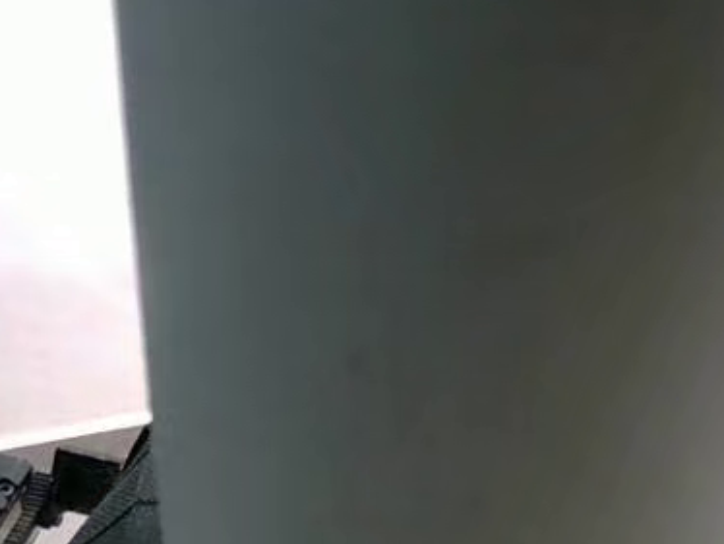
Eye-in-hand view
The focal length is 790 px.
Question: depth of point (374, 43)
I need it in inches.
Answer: 1.6

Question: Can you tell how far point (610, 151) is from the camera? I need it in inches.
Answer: 1.6

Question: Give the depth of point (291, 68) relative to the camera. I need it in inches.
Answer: 1.7

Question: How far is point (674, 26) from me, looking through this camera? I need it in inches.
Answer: 1.5

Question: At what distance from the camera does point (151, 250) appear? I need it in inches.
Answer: 2.0

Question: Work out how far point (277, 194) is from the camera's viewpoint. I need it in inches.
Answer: 1.8

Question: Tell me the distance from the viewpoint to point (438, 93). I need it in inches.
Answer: 1.6

